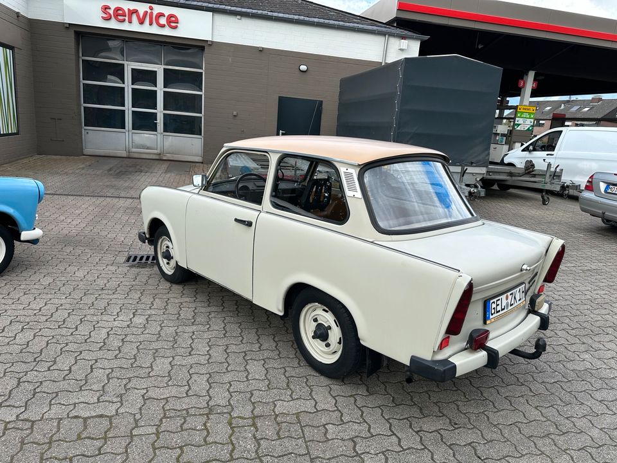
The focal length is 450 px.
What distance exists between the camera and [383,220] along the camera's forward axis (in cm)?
299

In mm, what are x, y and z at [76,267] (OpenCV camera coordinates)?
(-2642, 413, 5152)

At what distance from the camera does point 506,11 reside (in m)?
15.3

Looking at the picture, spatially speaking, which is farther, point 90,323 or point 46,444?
point 90,323

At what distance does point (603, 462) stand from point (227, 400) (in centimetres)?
226

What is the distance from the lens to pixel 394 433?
2752mm

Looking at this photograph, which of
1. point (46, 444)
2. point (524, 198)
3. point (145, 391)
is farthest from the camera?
point (524, 198)

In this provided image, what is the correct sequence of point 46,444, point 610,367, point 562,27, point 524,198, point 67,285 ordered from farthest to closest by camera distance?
1. point 562,27
2. point 524,198
3. point 67,285
4. point 610,367
5. point 46,444

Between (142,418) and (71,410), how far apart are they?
0.44 metres

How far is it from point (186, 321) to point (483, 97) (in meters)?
7.75

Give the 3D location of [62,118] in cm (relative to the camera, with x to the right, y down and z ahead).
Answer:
(-720, -330, 1324)

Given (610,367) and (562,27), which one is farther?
(562,27)

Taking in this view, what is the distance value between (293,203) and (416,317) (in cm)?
136

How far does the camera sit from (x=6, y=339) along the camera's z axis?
3500 mm

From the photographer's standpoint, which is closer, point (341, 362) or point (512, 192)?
point (341, 362)

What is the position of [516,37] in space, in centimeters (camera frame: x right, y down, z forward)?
(787, -733, 1714)

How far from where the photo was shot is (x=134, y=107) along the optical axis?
13953mm

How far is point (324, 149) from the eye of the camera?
11.0 feet

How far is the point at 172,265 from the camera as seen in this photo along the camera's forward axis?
4.79 m

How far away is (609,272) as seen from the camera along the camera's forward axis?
6195 millimetres

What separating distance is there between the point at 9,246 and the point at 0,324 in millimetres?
1290

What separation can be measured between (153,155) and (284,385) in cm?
1264

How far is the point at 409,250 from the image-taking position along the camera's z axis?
109 inches
